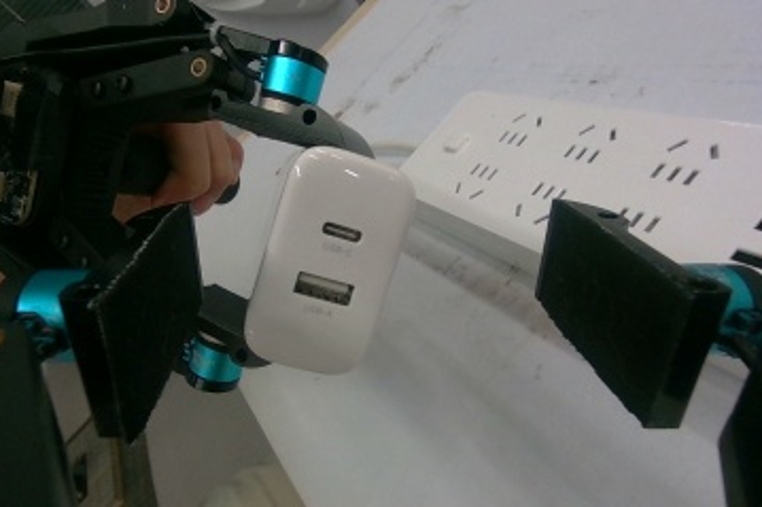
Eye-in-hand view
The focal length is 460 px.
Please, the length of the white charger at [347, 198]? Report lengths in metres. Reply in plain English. Tip to tip, the white charger at [347, 198] measures about 0.047 m.
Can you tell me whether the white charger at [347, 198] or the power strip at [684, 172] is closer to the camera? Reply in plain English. Between the white charger at [347, 198] and the power strip at [684, 172], the one closer to the camera is the white charger.
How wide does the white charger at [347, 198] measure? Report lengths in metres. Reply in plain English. Edge to edge, the white charger at [347, 198] spans 0.026 m.
